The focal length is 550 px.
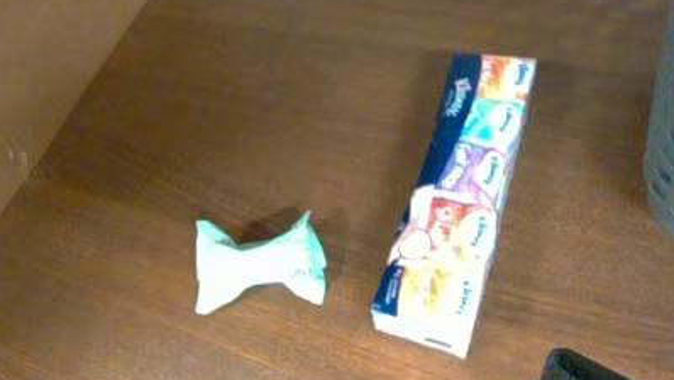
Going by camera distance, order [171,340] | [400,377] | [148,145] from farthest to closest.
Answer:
[148,145], [171,340], [400,377]

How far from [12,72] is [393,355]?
50.1 centimetres

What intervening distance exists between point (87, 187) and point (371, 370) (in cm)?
37.8

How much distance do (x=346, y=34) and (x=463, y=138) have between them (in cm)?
24.2

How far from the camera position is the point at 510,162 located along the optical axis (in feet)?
1.572

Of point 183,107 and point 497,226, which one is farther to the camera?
point 183,107

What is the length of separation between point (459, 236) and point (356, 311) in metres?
0.111

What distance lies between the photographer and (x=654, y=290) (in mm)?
451

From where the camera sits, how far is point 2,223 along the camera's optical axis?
597mm

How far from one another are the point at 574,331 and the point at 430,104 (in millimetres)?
253

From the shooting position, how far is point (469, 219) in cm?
44.3

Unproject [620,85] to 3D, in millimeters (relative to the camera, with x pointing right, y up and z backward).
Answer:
(265, 99, -552)

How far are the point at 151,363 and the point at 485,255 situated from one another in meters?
0.303

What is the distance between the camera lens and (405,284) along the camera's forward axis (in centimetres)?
42.3

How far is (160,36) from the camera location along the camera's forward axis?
71.5 centimetres

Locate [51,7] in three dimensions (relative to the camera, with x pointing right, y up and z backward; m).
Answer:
(-0.333, 0.213, -0.605)

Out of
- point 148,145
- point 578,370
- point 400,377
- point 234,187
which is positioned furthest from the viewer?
point 148,145

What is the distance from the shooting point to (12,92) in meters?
0.581

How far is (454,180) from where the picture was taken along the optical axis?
1.514 feet

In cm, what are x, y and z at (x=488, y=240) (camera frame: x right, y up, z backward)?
(11.3, -3.8, -43.5)

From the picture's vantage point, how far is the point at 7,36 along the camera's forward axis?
0.561 metres

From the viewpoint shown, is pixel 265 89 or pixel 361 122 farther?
pixel 265 89

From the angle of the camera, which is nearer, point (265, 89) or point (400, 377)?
point (400, 377)
